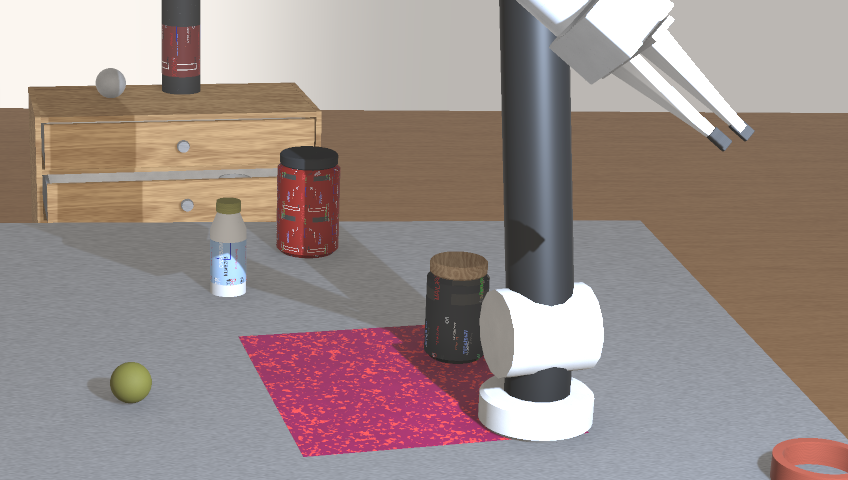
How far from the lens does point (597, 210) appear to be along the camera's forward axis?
5232 millimetres

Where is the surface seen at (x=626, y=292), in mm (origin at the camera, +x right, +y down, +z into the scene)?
(258, 67, 2180)

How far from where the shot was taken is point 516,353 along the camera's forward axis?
5.514 ft

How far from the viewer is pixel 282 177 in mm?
2242

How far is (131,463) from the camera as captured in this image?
162.7cm

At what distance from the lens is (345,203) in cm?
519.6

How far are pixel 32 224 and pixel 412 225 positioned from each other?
0.530 metres

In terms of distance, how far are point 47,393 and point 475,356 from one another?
1.541 feet

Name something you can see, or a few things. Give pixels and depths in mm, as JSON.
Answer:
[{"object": "bottle", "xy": [228, 249], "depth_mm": 2083}, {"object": "ball", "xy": [130, 382], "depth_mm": 1744}]

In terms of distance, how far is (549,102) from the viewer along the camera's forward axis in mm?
1675

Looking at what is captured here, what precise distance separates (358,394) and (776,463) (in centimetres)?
44.8

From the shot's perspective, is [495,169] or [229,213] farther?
[495,169]

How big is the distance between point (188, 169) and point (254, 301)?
1680 millimetres

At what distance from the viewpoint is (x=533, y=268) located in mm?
1693

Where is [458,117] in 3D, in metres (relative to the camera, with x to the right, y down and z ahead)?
(0.129, -0.458, 6.388)

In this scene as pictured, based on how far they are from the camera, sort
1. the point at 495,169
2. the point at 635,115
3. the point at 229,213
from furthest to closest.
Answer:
1. the point at 635,115
2. the point at 495,169
3. the point at 229,213

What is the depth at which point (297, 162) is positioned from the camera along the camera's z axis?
2.225 meters
